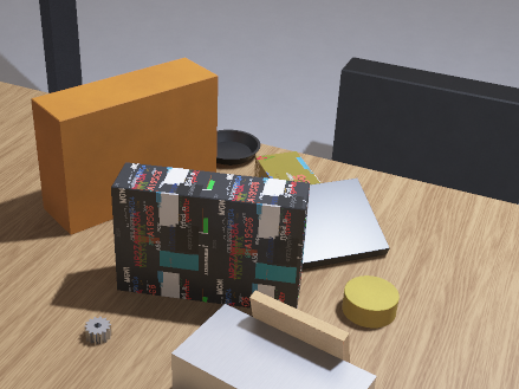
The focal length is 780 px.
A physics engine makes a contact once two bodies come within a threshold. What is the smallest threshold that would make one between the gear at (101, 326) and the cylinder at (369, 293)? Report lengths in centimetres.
20 cm.

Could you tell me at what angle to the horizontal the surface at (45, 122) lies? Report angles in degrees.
90 deg.

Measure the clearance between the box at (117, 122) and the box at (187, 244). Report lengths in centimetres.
7 cm.

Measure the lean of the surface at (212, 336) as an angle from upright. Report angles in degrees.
90 deg.

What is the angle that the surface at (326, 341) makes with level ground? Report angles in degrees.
77 deg.

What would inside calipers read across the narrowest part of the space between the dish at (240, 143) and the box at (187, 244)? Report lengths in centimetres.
19 cm.

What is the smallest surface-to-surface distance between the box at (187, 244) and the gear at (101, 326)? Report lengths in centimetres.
5 cm.

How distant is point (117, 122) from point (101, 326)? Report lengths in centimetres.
21 cm.

